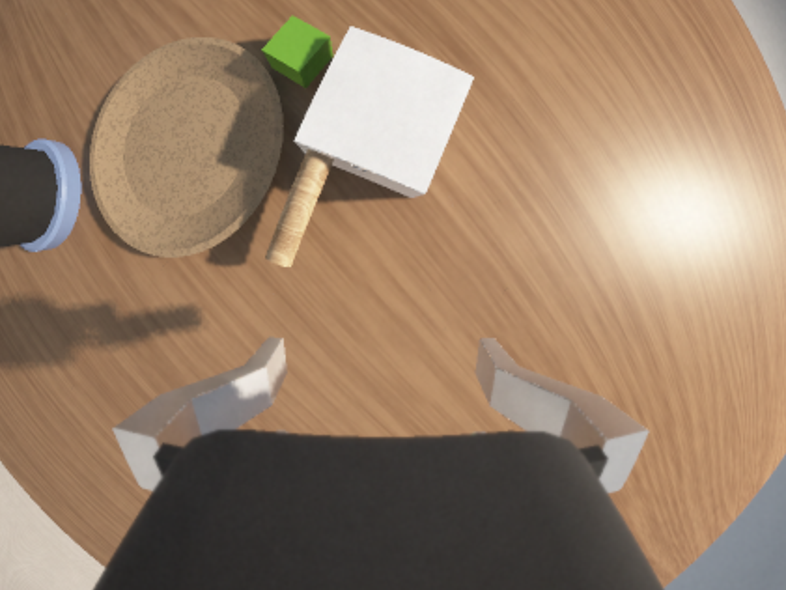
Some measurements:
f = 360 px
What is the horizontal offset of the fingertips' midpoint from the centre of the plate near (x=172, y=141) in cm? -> About 16.4 cm.
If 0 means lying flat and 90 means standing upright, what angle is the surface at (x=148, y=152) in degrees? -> About 0°.
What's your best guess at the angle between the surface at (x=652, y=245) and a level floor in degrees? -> About 0°.
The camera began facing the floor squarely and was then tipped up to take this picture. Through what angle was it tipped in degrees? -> About 14°.
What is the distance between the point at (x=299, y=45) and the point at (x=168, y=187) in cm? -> About 12.3 cm.
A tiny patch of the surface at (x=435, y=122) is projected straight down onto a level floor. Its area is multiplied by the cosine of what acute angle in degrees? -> About 0°.
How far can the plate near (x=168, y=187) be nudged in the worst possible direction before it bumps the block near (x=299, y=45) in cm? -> About 0.4 cm.
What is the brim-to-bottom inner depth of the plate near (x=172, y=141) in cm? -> About 1.0 cm.
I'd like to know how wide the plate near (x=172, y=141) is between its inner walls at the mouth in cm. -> About 13.9 cm.
